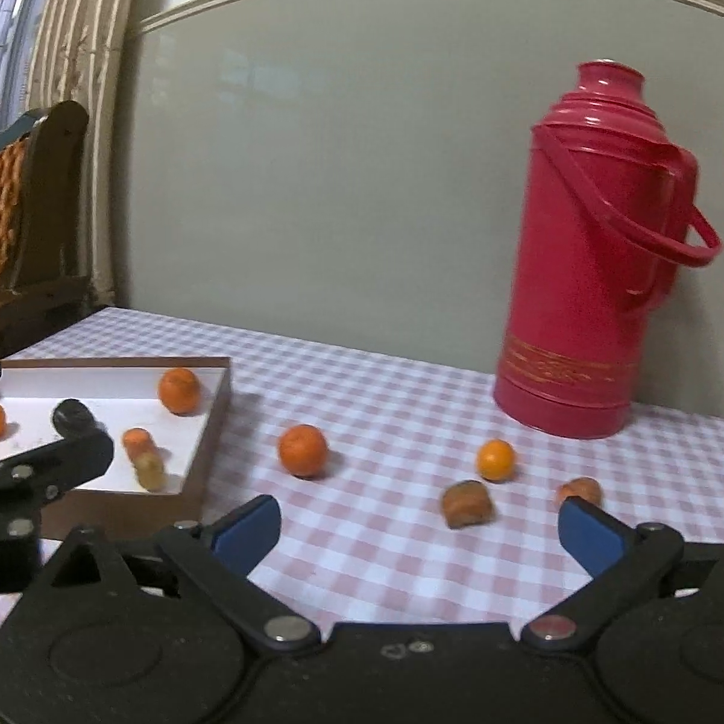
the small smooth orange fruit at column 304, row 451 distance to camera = 12 inches
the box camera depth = 15 inches
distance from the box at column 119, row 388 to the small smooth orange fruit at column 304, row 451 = 9 inches
